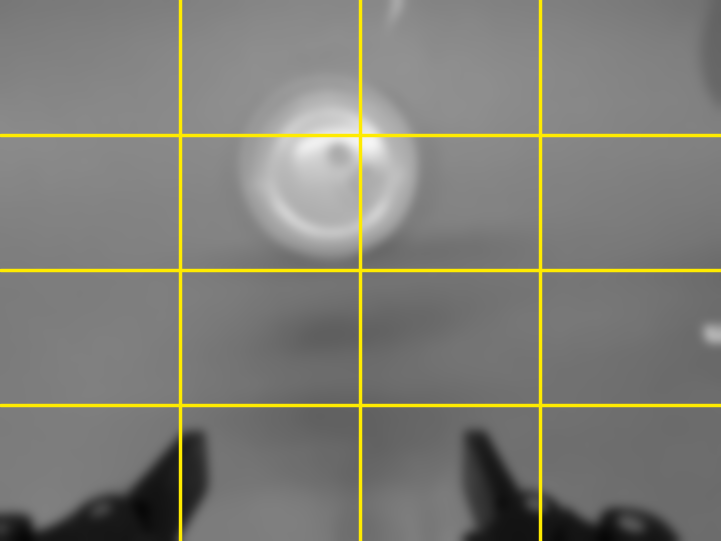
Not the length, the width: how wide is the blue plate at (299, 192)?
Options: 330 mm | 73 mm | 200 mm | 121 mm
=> 200 mm
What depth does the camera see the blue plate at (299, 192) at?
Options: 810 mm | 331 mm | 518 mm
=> 518 mm
